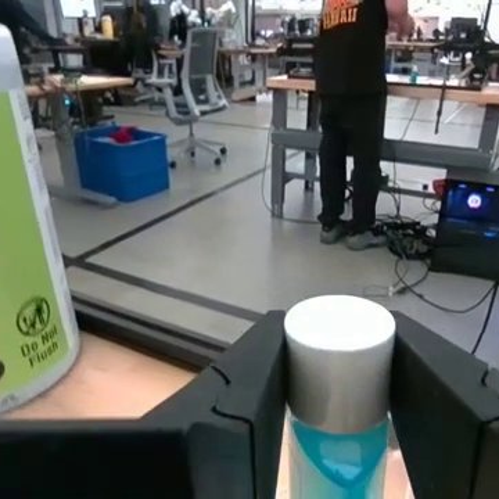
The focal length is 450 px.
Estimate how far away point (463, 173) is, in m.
2.10
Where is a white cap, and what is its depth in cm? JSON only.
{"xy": [337, 326], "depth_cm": 8.9}
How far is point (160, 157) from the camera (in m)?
3.05
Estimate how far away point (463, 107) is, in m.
2.27
